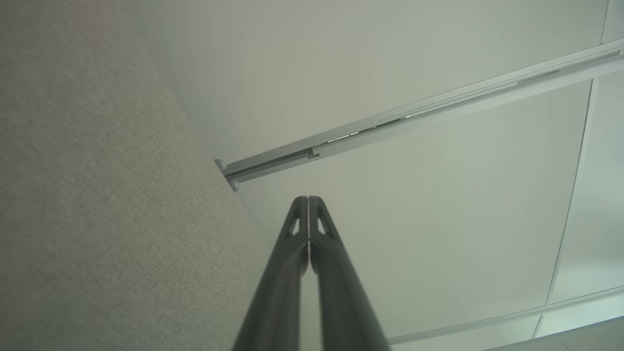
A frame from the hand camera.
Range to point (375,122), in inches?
25.2
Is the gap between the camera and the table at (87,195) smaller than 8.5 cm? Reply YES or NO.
NO
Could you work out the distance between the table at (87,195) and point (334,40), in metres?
0.553
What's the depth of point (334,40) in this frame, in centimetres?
54.4
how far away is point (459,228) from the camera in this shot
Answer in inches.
32.5
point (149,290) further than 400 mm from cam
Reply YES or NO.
NO
